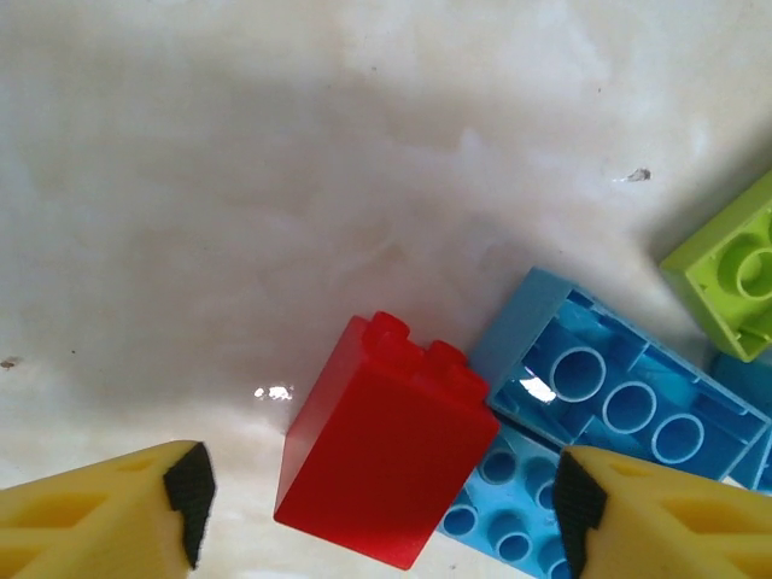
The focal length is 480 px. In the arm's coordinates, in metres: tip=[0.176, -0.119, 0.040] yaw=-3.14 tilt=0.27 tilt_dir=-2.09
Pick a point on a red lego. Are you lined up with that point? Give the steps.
Red lego: pixel (386, 452)
Going straight down, the gripper lands at: (381, 464)
Error right in the image: about 0.001 m
Error up in the image: about 0.003 m
Image right, in the arm's axes = (cos(yaw), sin(yaw)) = (cos(-3.14), sin(-3.14)) = (-1.000, -0.002)
Image up, in the arm's axes = (-sin(yaw), cos(yaw)) = (0.002, -1.000)
Move = error right * image right + error up * image up = 0.001 * (-1.000, -0.002) + 0.003 * (0.002, -1.000) = (-0.001, -0.003) m
Target = tip + move = (0.176, -0.119) + (-0.001, -0.003) = (0.175, -0.122) m
Length of the move = sqrt((-0.001)^2 + (-0.003)^2) = 0.003 m
Lined up (within 0.02 m)? 0.003 < 0.02, so yes
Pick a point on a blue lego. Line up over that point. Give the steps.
Blue lego: pixel (615, 385)
Going straight down, the gripper lands at: (381, 464)
Error right in the image: about 0.052 m
Error up in the image: about 0.012 m
Image right, in the arm's axes = (cos(yaw), sin(yaw)) = (cos(-3.14), sin(-3.14)) = (-1.000, -0.002)
Image up, in the arm's axes = (-sin(yaw), cos(yaw)) = (0.002, -1.000)
Move = error right * image right + error up * image up = 0.052 * (-1.000, -0.002) + 0.012 * (0.002, -1.000) = (-0.052, -0.012) m
Target = tip + move = (0.176, -0.119) + (-0.052, -0.012) = (0.124, -0.131) m
Length of the move = sqrt((-0.052)^2 + (-0.012)^2) = 0.053 m
Lined up to begin with (within 0.02 m)? 0.053 >= 0.02, so no
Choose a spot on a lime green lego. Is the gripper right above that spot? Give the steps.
Lime green lego: pixel (730, 270)
Going straight down, the gripper lands at: (381, 464)
Error right in the image: about 0.086 m
Error up in the image: about 0.036 m
Image right, in the arm's axes = (cos(yaw), sin(yaw)) = (cos(-3.14), sin(-3.14)) = (-1.000, -0.002)
Image up, in the arm's axes = (-sin(yaw), cos(yaw)) = (0.002, -1.000)
Move = error right * image right + error up * image up = 0.086 * (-1.000, -0.002) + 0.036 * (0.002, -1.000) = (-0.086, -0.036) m
Target = tip + move = (0.176, -0.119) + (-0.086, -0.036) = (0.090, -0.155) m
Length of the move = sqrt((-0.086)^2 + (-0.036)^2) = 0.093 m
Lined up (within 0.02 m)? 0.093 >= 0.02, so no
